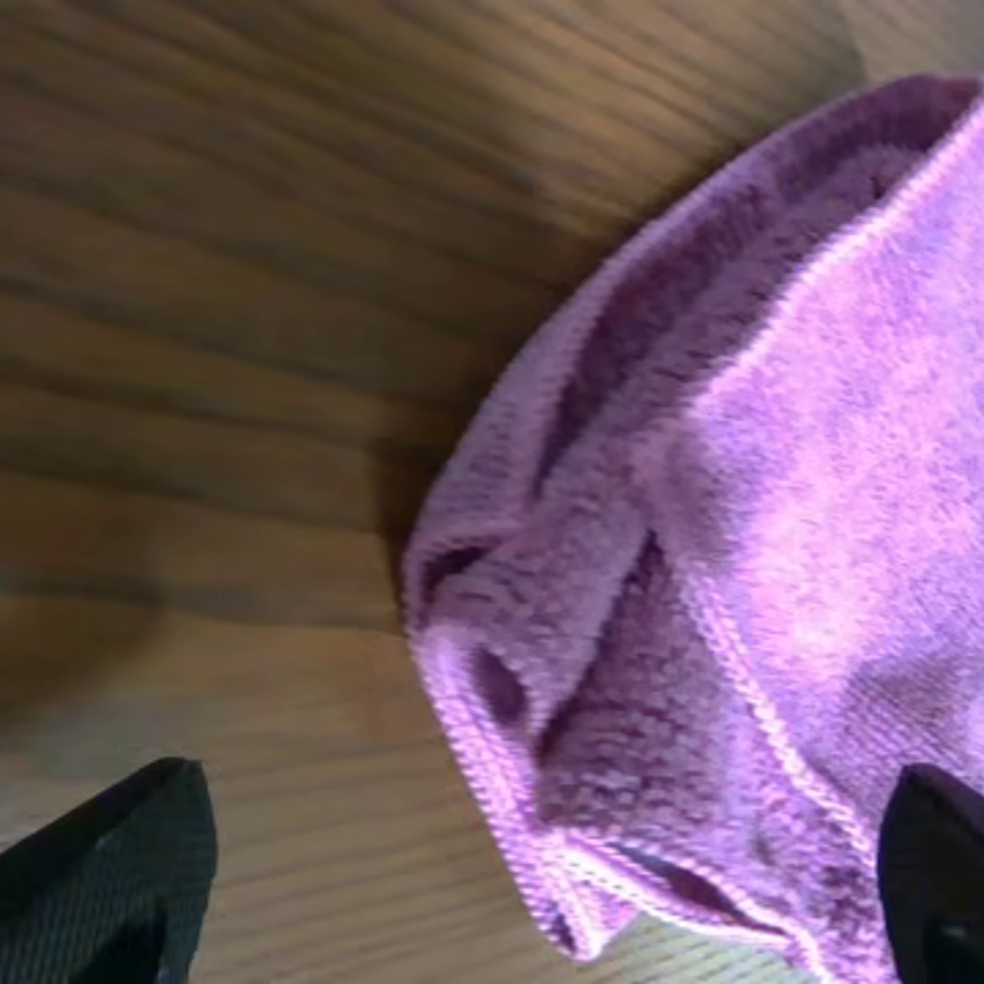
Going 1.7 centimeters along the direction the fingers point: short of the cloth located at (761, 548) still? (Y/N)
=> Y
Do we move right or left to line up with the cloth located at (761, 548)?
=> Right
